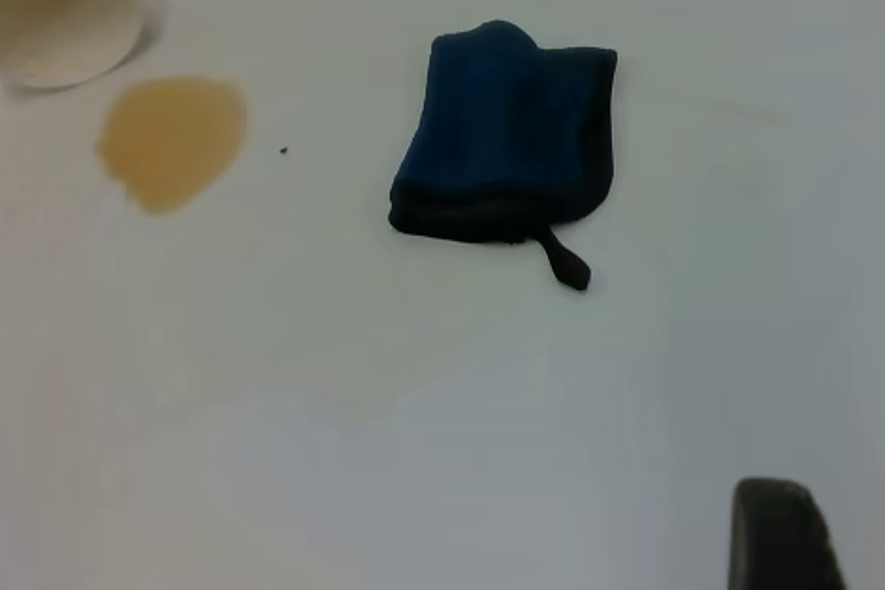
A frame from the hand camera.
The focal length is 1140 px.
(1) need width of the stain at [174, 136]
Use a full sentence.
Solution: From the image, the width of the stain at [174, 136] is estimated at 7.9 centimeters.
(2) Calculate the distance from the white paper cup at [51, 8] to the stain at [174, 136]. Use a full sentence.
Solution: A string stretched from the white paper cup at [51, 8] to the stain at [174, 136] would measure 9.6 centimeters.
